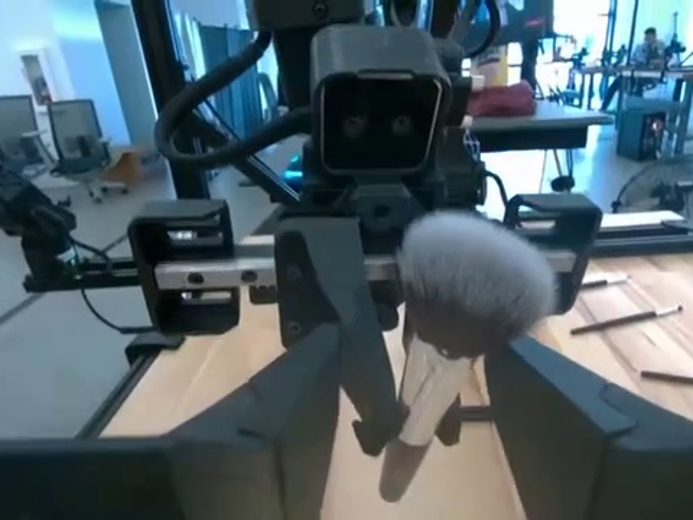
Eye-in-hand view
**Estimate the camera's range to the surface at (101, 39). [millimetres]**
4756 mm, roughly.

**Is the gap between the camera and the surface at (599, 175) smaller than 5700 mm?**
yes

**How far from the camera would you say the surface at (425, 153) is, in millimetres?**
About 191 mm.

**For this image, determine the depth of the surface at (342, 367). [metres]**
About 0.135 m.

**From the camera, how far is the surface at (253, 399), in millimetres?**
Estimated at 68 mm.

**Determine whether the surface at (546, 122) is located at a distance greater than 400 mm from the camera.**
yes

